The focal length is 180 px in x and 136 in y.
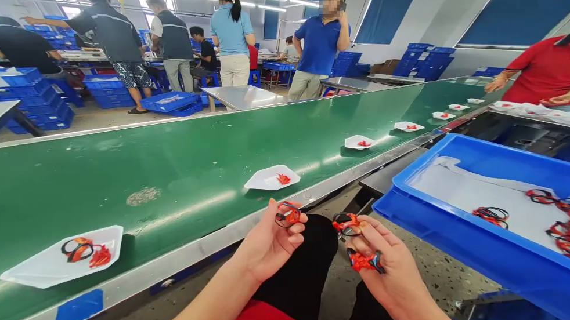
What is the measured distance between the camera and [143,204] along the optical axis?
1.162ft

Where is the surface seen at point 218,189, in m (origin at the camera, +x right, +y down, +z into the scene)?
(-0.157, 0.092, 0.413)

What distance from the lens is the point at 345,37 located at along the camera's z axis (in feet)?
5.288

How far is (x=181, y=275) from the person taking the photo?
27.6 centimetres

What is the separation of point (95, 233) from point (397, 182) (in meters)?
0.531

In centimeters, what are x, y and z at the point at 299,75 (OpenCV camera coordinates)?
(15.1, -124.1, 199.1)

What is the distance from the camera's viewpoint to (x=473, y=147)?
59.2 centimetres

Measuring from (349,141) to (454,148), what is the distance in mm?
303

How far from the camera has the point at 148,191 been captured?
1.252 ft

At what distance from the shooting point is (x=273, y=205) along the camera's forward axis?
0.893 feet

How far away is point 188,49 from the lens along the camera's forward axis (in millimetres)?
2455

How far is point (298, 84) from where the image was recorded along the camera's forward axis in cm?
208.1

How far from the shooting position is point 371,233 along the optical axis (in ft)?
0.881

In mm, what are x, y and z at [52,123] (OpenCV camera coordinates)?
(-2890, -599, 1892)
